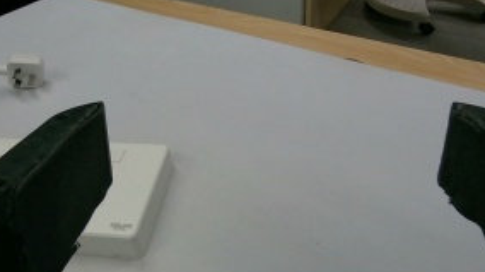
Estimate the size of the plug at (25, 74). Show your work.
Real span ≈ 3.7 cm
Edge pixels: (25, 55), (25, 88)
Span in the image = 88 − 55 = 33 px
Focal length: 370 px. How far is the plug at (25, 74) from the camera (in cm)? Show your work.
Depth = focal length × real span ÷ span in the image = 370 × 3.7 ÷ 33 = 41.5 cm
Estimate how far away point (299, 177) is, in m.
0.29
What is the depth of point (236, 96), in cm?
38.8
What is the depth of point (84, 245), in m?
0.24
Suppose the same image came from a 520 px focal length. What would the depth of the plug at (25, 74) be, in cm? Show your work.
Depth = focal length × real span ÷ span in the image = 520 × 3.7 ÷ 33 = 58.3 cm
